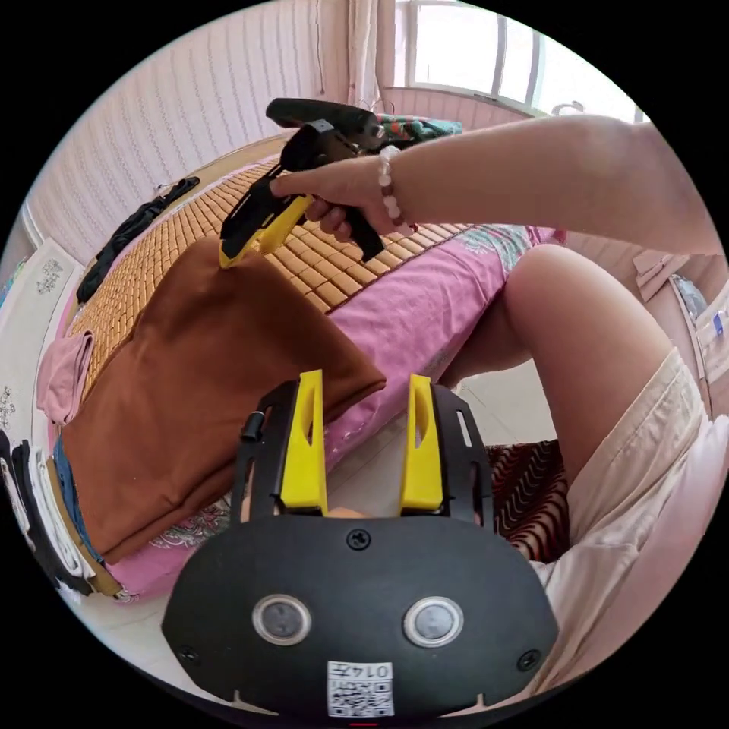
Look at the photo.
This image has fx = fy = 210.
[request] Compute the depth of pixel (202, 477) in camera coordinates. (in inches) Roughly is fine.
[reply] 6 inches
[request] Let me know the depth of pixel (391, 268). (in inches) Roughly is fine.
[reply] 10 inches
[request] Give the 3D distance separating pixel (419, 494) and pixel (391, 268). (in inches) Roughly is fine.
[reply] 11 inches
[request] How far from the camera would you say pixel (482, 395) is? (in inches) Roughly is fine.
[reply] 30 inches
[request] I want to know how far pixel (278, 298) is from the camera. (in inches) Roughly is fine.
[reply] 8 inches
